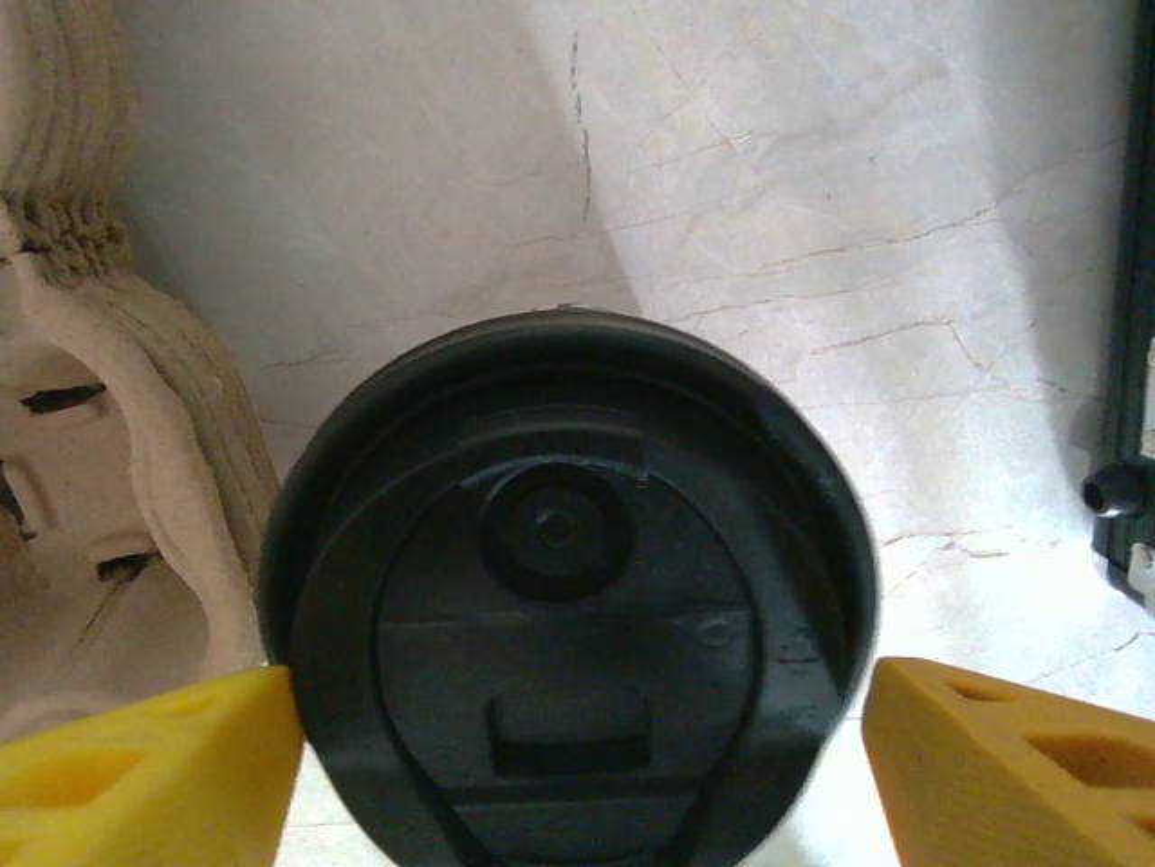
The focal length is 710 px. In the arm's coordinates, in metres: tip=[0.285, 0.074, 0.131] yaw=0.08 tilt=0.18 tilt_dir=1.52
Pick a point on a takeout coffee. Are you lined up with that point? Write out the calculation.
Takeout coffee: at (571, 596)
Spot straight below the gripper: (580, 703)
Error right in the image ≈ -0.001 m
Error up in the image ≈ 0.016 m
Image right, in the arm's axes = (cos(yaw), sin(yaw)) = (cos(0.08), sin(0.08)) = (0.997, 0.080)
Image up, in the arm's axes = (-sin(yaw), cos(yaw)) = (-0.080, 0.997)
Move = error right * image right + error up * image up = -0.001 * (0.997, 0.080) + 0.016 * (-0.080, 0.997) = (-0.002, 0.016) m
New position = tip + move = (0.285, 0.074) + (-0.002, 0.016) = (0.283, 0.090) m
Length of the move = sqrt((-0.002)^2 + 0.016^2) = 0.016 m
Lined up (within 0.02 m)? 0.016 < 0.02, so yes
